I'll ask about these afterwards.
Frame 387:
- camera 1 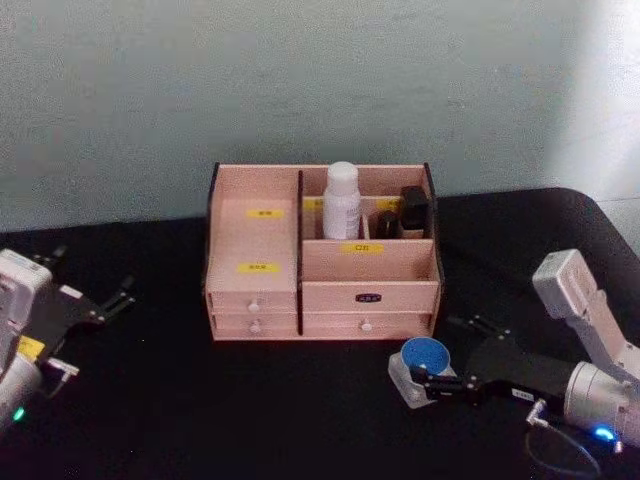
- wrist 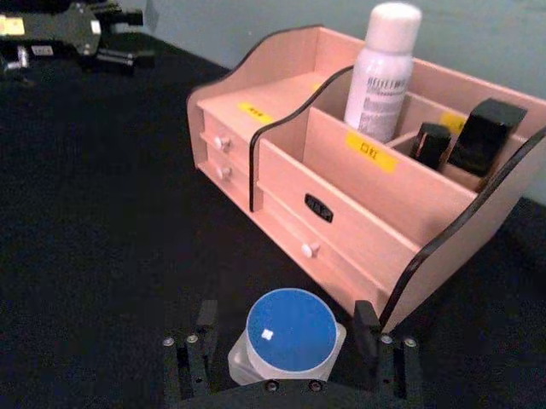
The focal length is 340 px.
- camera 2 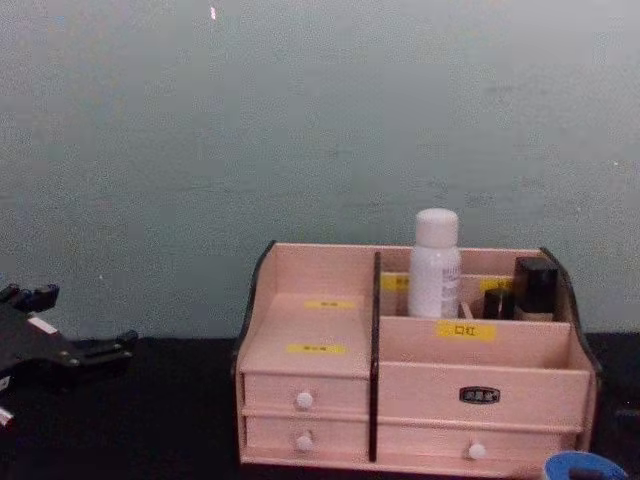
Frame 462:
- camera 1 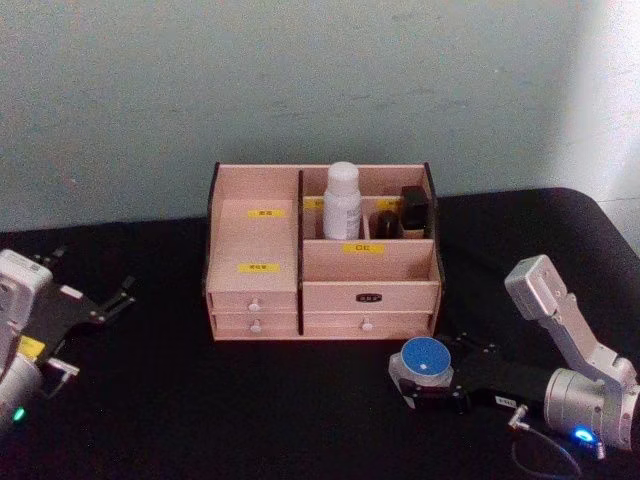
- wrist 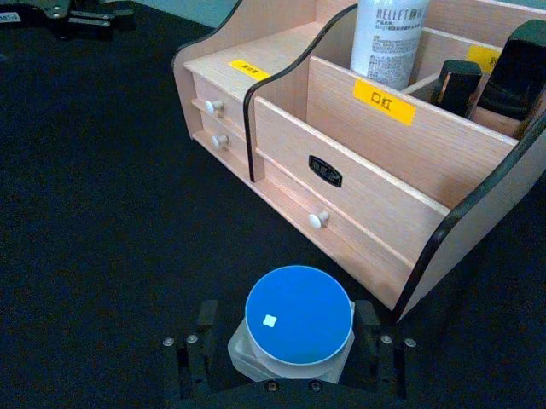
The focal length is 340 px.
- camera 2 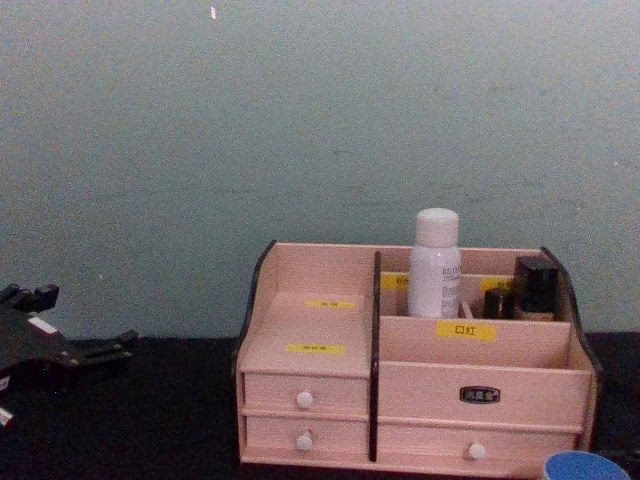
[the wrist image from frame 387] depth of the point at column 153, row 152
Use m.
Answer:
Depth: 0.427 meters.
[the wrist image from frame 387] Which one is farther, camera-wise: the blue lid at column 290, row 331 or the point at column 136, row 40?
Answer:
The point at column 136, row 40 is further.
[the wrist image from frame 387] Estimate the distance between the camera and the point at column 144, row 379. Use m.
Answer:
0.225 meters from the camera.
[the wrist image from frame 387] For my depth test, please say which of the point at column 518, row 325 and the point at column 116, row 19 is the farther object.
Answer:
The point at column 116, row 19 lies farther out.
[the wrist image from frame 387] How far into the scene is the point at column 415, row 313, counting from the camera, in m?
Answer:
Depth: 0.268 meters.
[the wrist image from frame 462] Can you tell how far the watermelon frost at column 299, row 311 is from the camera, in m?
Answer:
Around 0.163 meters.
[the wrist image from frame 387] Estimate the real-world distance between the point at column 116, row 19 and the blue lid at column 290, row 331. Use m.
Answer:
About 0.410 meters.
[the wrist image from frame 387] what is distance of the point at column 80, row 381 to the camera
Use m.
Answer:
Maybe 0.222 meters.
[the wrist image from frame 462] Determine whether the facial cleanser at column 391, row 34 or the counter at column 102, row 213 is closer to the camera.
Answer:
I'd say the facial cleanser.
